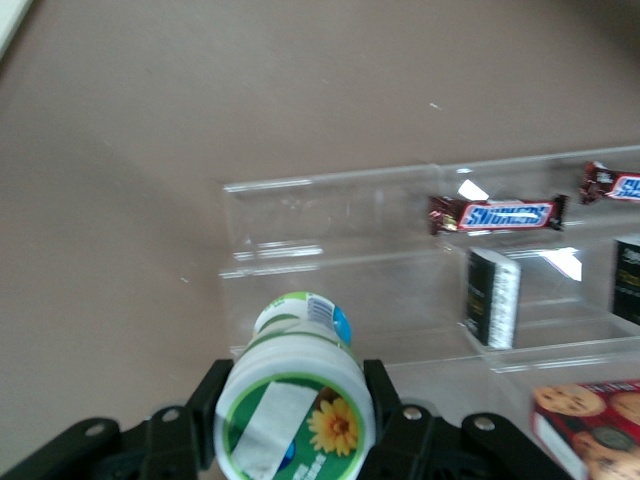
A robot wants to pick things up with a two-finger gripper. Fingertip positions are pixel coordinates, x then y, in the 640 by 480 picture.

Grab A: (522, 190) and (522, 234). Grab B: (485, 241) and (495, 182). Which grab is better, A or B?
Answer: A

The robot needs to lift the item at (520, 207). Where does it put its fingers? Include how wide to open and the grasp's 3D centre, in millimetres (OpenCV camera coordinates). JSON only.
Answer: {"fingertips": [[476, 186], [504, 237]], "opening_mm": 67, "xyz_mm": [184, -31, 425]}

